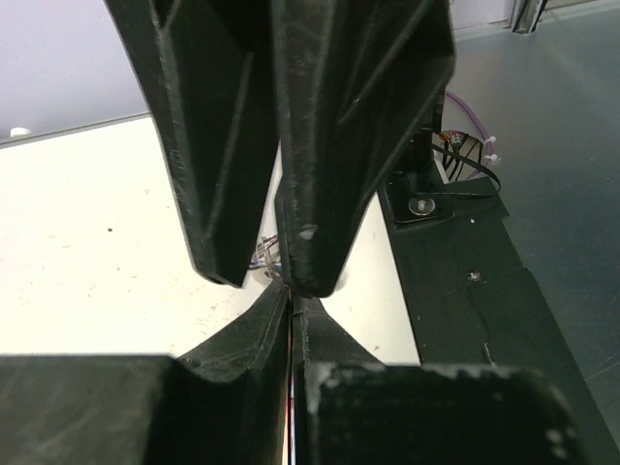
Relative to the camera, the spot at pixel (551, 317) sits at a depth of 39 cm.
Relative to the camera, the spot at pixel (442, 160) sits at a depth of 55 cm.
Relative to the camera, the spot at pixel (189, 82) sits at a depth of 10 cm.
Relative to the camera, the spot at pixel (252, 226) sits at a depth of 12 cm.
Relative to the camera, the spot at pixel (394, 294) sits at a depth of 44 cm.
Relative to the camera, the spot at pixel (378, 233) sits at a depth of 49 cm.
